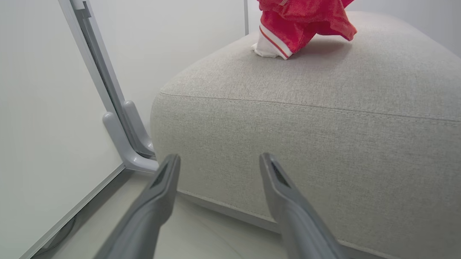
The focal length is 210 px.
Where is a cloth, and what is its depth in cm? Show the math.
Pixel: (296, 17)
Endpoints: (259, 28), (355, 28)
Size in the image = 355 - 259 = 96 px
Actual size ~ 14.2 cm
Distance from the camera = focal length * actual size / size in the image = 210 * 14.2 / 96 = 31.1 cm
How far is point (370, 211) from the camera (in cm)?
27.3
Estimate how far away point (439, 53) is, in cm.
30.3
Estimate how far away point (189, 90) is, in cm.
36.7
